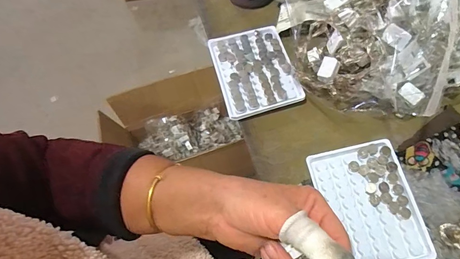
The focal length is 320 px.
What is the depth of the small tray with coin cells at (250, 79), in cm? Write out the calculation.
Edge pixels: (242, 31), (267, 113)
Real size ≈ 11.0 cm
Size in pixels = √((267 − 242)² + (113 − 31)²) = 86 px
Distance = focal length × real size / size in pixels = 320 × 11.0 / 86 = 40.9 cm
